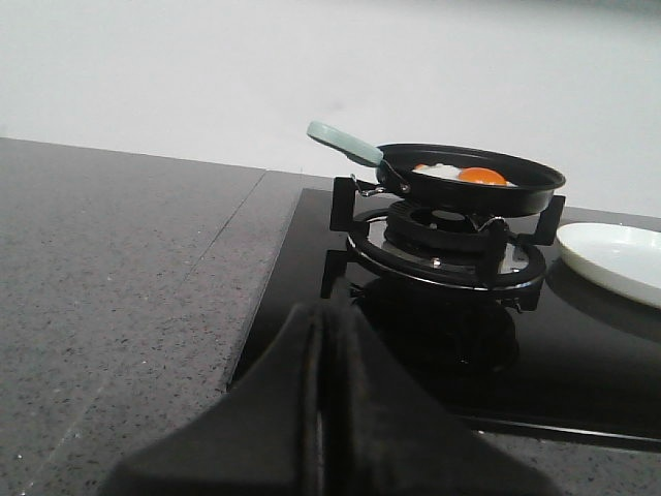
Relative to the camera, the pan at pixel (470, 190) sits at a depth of 36.9 centimetres.
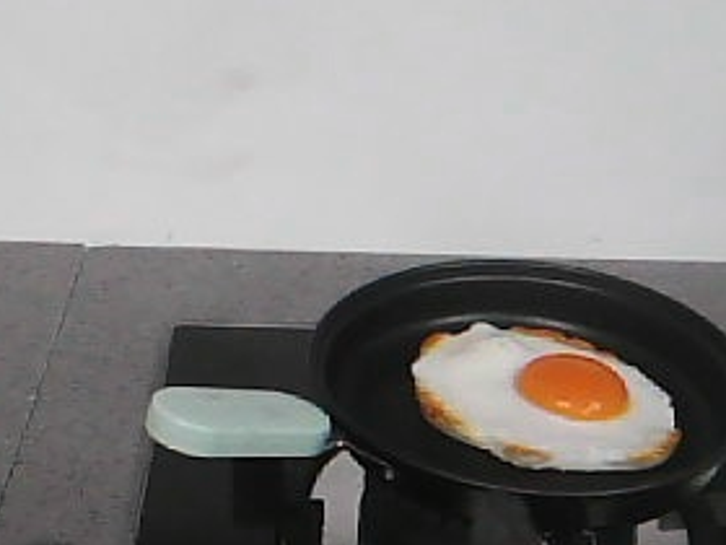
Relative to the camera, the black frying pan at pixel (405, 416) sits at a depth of 47.5 centimetres.
